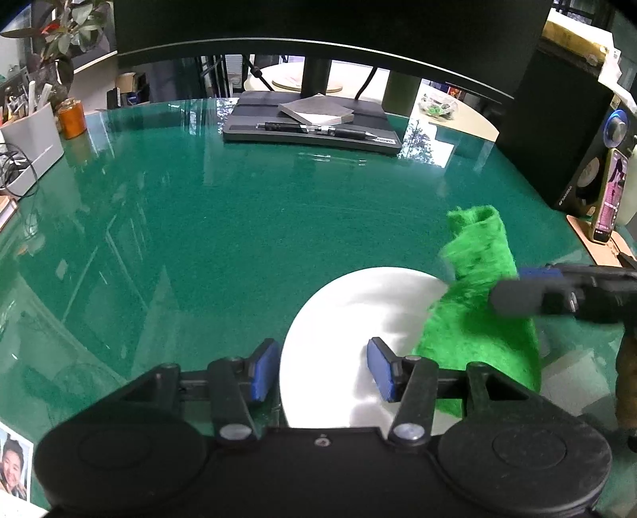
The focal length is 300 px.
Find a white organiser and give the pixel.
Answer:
(28,148)

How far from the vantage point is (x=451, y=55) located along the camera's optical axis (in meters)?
0.258

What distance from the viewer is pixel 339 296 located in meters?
0.142

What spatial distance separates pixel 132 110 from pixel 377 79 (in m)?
0.678

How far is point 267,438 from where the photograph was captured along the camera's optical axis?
0.196 ft

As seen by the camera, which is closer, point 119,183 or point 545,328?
point 545,328

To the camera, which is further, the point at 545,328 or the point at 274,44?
the point at 274,44

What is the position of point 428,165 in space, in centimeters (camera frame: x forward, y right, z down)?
(34.3, 13.4, -14.0)

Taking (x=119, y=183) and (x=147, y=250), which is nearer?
(x=147, y=250)

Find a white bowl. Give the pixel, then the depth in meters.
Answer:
(345, 318), 0.147 meters

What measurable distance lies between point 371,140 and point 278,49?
15.9 cm

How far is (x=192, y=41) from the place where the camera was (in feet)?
0.769

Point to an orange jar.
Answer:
(71, 116)

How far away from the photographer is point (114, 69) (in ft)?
3.682

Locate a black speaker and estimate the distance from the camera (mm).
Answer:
(557, 138), 311 mm

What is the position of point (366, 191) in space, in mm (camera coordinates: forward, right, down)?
(281, 42, -82)

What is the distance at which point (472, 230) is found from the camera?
0.125m

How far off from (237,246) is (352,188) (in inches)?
5.14

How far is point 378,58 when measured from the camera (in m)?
0.269

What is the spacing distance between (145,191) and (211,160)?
0.080m

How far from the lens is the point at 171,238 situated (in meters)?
0.210

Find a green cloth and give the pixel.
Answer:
[478, 318]

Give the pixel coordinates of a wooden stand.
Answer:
[602, 252]
